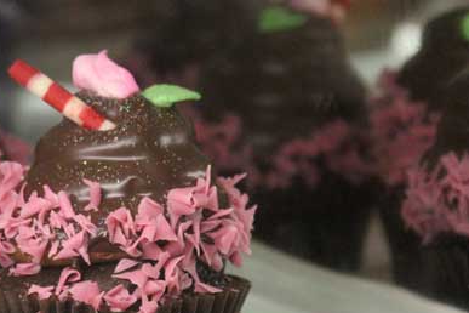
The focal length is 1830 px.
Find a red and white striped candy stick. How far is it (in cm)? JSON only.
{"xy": [58, 97], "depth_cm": 55.4}
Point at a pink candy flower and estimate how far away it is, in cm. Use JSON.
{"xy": [103, 77], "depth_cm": 55.5}
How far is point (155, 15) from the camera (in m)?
0.717
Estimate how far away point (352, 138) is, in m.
0.656
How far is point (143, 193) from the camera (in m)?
0.538
